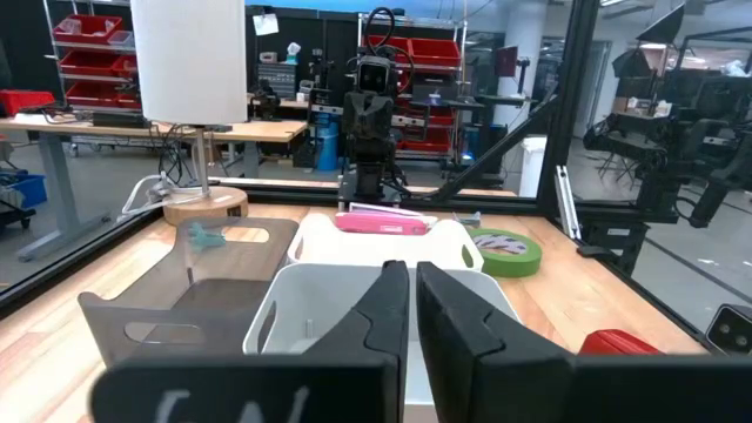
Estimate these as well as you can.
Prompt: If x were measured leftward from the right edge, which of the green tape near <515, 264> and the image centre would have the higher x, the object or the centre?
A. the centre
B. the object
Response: A

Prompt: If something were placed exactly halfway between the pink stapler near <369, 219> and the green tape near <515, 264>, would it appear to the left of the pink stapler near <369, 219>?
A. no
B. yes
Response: A

